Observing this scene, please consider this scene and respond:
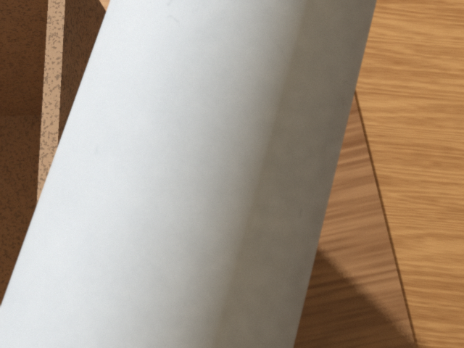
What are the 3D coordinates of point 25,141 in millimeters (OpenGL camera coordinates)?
(-145, 23, -679)

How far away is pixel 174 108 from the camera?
22.5 centimetres

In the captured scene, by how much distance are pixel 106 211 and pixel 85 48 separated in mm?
288

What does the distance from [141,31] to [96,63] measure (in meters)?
0.017

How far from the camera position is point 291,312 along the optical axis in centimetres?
23.1

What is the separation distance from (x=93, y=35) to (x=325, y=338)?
250mm

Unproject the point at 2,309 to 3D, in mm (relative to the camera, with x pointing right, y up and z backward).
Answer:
(-54, -32, -229)

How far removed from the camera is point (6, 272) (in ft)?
2.153

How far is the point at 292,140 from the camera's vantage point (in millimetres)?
232

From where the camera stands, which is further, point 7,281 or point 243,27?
point 7,281

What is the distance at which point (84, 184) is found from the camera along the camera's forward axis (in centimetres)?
22.4

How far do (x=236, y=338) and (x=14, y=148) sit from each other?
1.619ft

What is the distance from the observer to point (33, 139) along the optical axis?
2.227 feet

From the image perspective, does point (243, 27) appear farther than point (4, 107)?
No

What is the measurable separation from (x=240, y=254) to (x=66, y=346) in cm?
4.3

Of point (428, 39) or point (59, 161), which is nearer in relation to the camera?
point (59, 161)

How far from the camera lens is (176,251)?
0.694 feet

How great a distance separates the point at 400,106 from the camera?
655 millimetres

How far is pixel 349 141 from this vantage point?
650 mm

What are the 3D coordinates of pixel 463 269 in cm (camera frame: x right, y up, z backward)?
(14.9, -6.1, -62.1)
